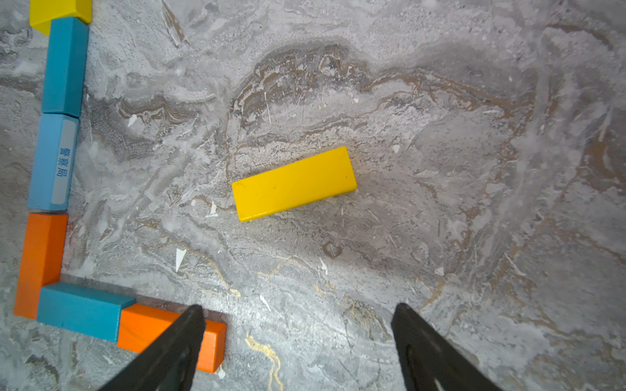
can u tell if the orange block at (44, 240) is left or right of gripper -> left
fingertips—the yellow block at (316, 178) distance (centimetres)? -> 8.9
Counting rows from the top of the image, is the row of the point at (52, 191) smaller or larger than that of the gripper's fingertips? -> smaller
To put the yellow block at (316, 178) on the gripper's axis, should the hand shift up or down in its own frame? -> up
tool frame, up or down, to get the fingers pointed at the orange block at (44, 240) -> down
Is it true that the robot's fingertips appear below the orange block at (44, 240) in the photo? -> yes
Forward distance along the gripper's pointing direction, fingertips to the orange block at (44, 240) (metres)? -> 0.098
